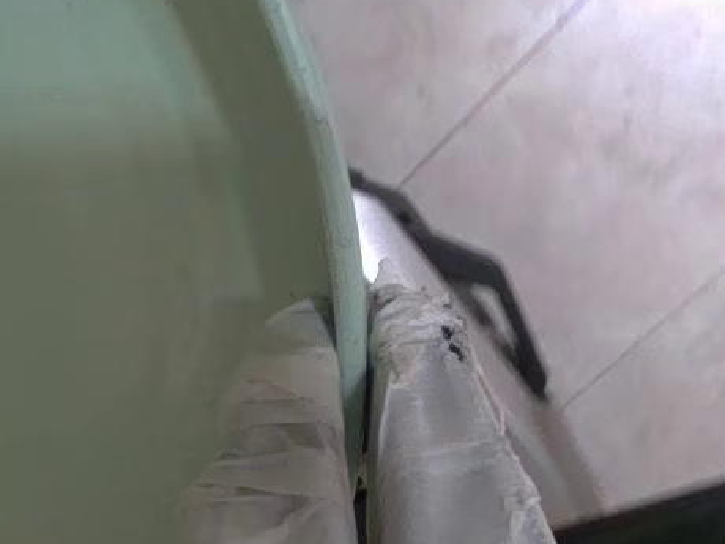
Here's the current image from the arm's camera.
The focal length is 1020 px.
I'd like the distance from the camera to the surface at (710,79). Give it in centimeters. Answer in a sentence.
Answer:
The depth is 115.3 cm.
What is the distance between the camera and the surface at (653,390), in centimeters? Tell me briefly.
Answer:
125.1 cm or so.
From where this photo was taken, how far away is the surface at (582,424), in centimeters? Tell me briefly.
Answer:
Close to 126.2 cm.
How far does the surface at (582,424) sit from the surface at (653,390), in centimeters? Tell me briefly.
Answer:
About 9.3 cm, straight-line.
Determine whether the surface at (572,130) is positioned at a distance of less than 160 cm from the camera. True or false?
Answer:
true
